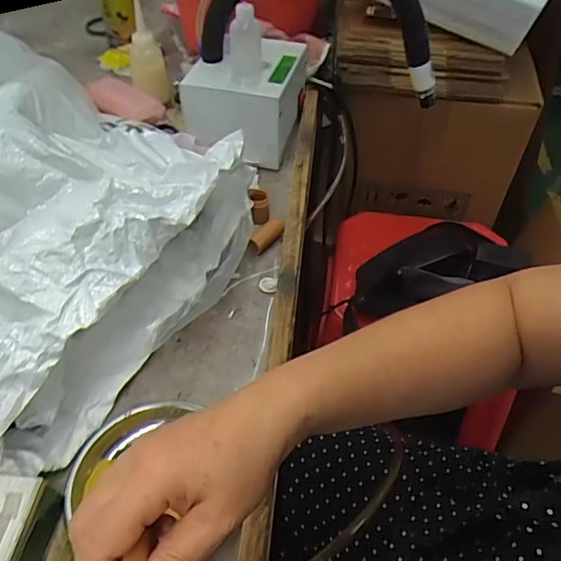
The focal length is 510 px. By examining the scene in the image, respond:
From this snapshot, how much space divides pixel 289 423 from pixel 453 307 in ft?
0.517

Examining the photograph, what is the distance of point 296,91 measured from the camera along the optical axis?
72.2 centimetres

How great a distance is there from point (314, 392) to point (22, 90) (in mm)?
434

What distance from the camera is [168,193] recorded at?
0.449 meters

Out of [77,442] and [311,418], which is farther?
[77,442]

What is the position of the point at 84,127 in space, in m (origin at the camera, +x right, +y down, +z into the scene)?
(-0.218, -0.170, 0.566)

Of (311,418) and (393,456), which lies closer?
(311,418)

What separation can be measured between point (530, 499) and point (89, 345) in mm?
363

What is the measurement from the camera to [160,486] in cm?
23.8

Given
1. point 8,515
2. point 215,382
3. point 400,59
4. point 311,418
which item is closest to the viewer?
point 311,418

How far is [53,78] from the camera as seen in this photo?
56.8 centimetres

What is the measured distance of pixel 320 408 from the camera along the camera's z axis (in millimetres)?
286

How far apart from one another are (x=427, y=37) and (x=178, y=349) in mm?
615

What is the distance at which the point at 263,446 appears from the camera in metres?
0.260

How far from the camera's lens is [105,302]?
39.1cm

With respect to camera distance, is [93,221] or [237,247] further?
[237,247]

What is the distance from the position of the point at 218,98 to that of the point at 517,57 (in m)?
0.440

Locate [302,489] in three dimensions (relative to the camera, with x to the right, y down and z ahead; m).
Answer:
(0.021, 0.201, 0.490)

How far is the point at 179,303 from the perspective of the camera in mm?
492

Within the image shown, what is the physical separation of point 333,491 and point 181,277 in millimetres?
255

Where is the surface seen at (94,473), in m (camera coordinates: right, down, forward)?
(-0.145, 0.150, 0.397)

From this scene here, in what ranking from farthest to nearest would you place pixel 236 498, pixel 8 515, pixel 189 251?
pixel 189 251
pixel 8 515
pixel 236 498

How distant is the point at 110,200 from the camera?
0.432 metres
